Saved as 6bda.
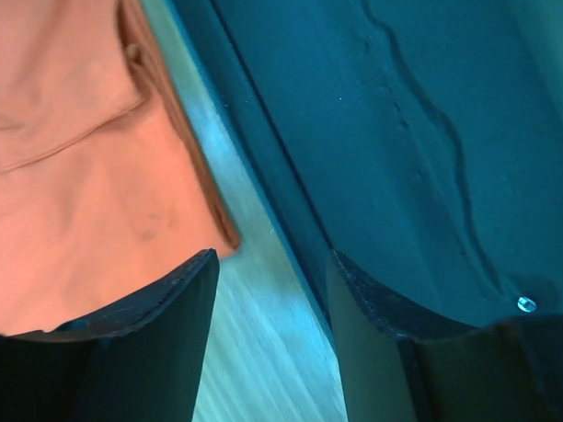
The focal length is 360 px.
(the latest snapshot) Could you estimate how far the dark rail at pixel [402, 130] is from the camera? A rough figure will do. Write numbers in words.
Seventeen centimetres.

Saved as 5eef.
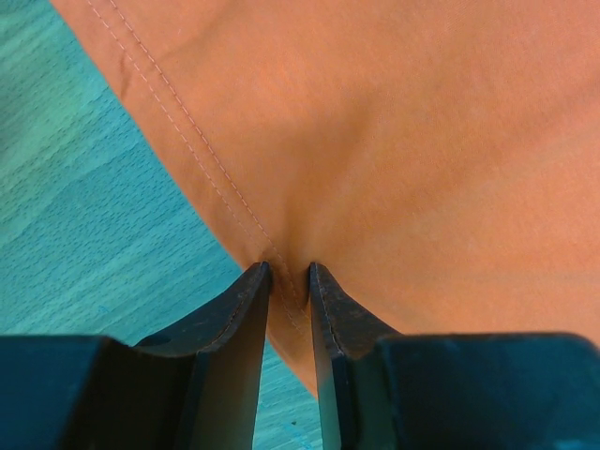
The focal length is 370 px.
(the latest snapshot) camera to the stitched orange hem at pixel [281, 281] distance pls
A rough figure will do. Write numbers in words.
Fifteen centimetres.

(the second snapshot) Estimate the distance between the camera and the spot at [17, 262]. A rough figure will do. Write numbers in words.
Seventeen centimetres.

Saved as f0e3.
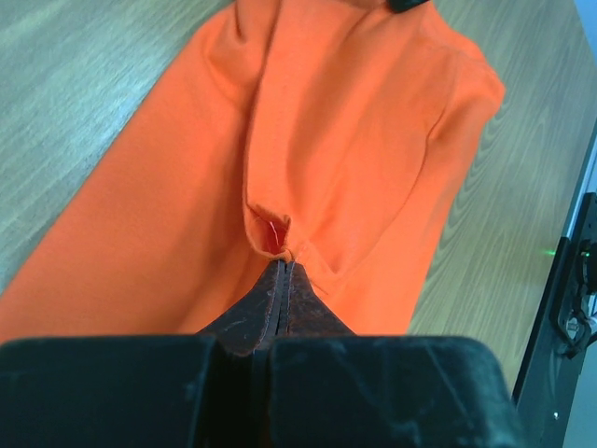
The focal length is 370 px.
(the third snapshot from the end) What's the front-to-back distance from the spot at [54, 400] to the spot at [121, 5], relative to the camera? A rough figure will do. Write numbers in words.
Fourteen centimetres.

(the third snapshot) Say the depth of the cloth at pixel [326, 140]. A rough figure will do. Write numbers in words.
Twenty centimetres.

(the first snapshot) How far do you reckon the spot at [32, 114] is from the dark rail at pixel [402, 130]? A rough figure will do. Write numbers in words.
Twenty-one centimetres.

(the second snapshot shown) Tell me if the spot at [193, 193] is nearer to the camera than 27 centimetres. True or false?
True.

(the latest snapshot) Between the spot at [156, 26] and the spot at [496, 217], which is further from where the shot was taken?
The spot at [496, 217].

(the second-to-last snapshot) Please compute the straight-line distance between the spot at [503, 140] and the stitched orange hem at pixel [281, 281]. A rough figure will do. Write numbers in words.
Ten centimetres.

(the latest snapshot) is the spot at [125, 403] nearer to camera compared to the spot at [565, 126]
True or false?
True.

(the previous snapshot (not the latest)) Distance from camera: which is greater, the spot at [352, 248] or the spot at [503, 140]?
The spot at [352, 248].

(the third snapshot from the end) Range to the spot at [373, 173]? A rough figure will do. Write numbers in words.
Eighteen centimetres.

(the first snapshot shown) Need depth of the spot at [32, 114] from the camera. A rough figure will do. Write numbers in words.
Twenty-one centimetres.

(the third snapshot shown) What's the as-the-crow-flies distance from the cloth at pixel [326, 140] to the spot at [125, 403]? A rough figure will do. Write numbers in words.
Eighteen centimetres.

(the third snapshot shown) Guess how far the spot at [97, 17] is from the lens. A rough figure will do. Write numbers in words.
Fifteen centimetres.

